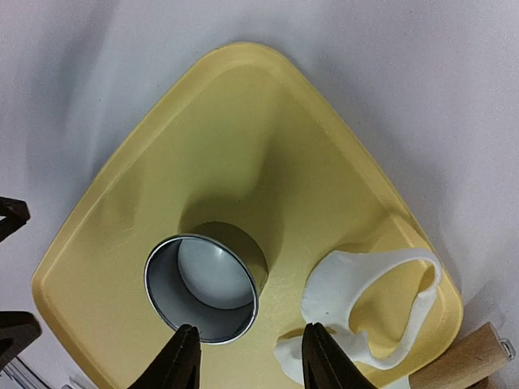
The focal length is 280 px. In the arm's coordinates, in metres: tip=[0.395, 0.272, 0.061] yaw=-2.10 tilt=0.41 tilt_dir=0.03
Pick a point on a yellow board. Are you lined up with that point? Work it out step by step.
Yellow board: pixel (242, 146)
Going straight down, the gripper lands at: (281, 274)
Error right in the picture ≈ -0.021 m
Error up in the picture ≈ 0.070 m
Picture right, in the arm's axes = (cos(yaw), sin(yaw)) = (cos(-2.10), sin(-2.10)) = (-0.505, -0.863)
Picture up, in the arm's axes = (-sin(yaw), cos(yaw)) = (0.863, -0.505)
Move = error right · picture right + error up · picture up = -0.021 · (-0.505, -0.863) + 0.070 · (0.863, -0.505) = (0.071, -0.017) m
New position = tip + move = (0.395, 0.272) + (0.071, -0.017) = (0.466, 0.255) m
Distance to move = √(0.071² + (-0.017)²) = 0.073 m
Lined up (within 0.02 m)? 0.073 ≥ 0.02, so no
